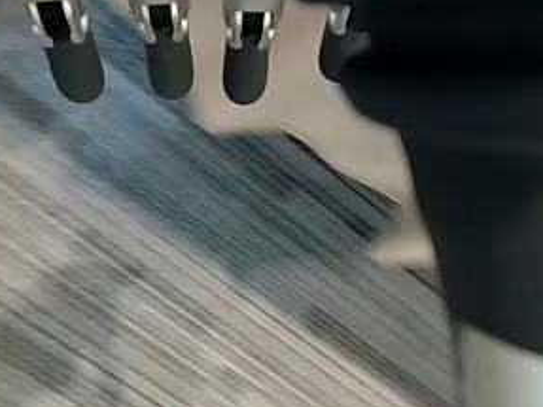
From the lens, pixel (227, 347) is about 0.605 m away.
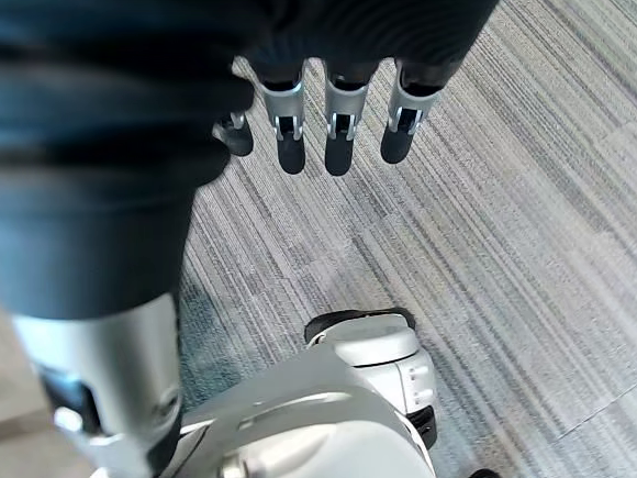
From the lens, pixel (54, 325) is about 0.060 m away.
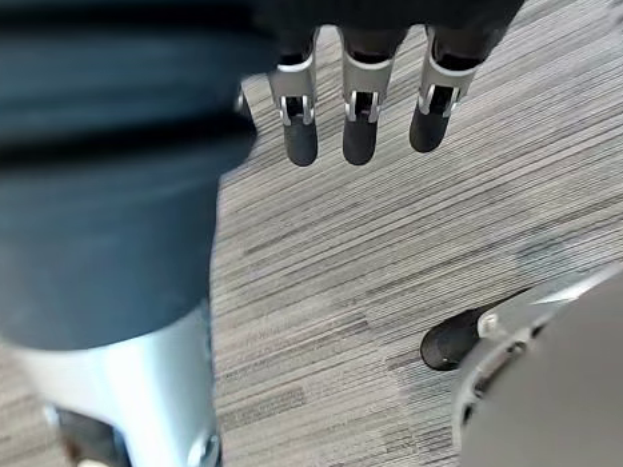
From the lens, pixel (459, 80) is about 0.137 m away.
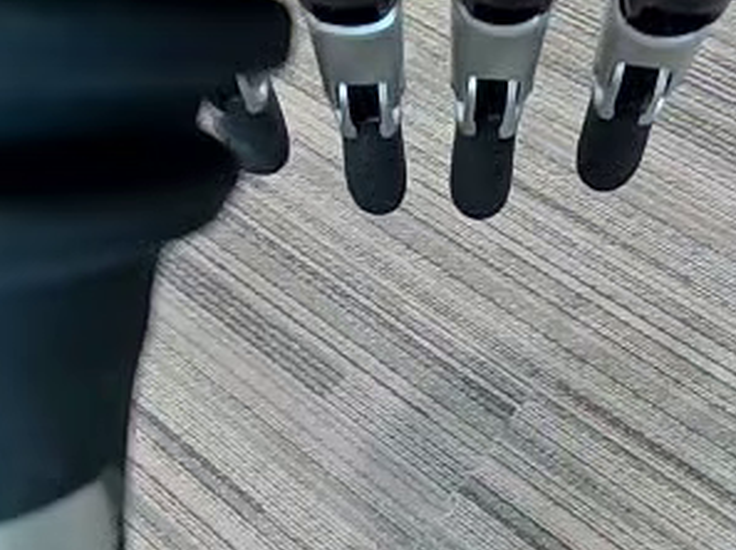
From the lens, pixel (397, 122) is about 0.166 m away.
